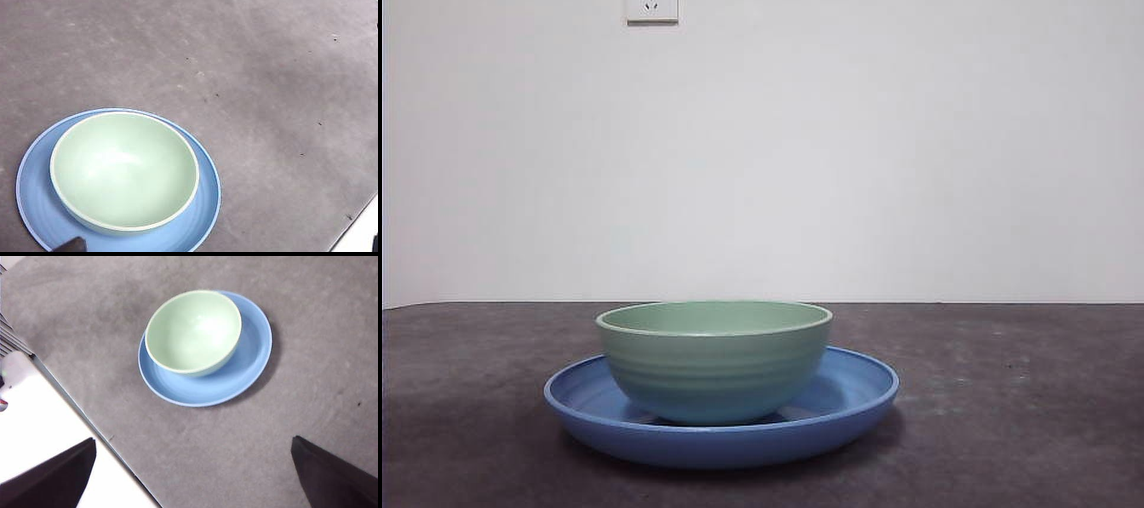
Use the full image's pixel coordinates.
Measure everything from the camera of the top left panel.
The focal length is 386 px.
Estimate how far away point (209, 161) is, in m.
0.464
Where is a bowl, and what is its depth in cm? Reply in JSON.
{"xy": [123, 167], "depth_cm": 43.3}
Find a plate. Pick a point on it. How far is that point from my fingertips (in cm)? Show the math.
Where the fingertips would meet: pixel (233, 246), depth ≈ 12.3 cm
Plate: pixel (198, 221), depth ≈ 41.3 cm
Ahead = object depth - fingertip depth = 41.3 - 12.3 = 29.0 cm
Right of the fingertips ≈ -3.6 cm
Down from the fingertips ≈ 4.4 cm
Total distance = sqrt(ahead^2 + right^2 + down^2) = sqrt(29.0^2 + (-3.6)^2 + 4.4^2) = 29.6 cm
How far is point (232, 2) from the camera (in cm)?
73.5
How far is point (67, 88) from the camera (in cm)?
48.0
